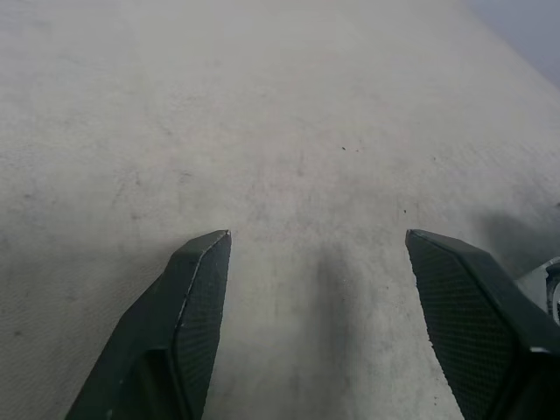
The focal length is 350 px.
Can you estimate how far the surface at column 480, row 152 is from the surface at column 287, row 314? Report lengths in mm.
183
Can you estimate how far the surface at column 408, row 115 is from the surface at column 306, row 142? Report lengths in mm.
90
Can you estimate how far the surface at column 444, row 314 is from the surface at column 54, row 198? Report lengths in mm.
107
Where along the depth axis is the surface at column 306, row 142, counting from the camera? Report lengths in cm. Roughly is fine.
15
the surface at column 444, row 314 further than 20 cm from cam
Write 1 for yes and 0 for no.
0
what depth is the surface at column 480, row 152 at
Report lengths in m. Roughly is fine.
0.22
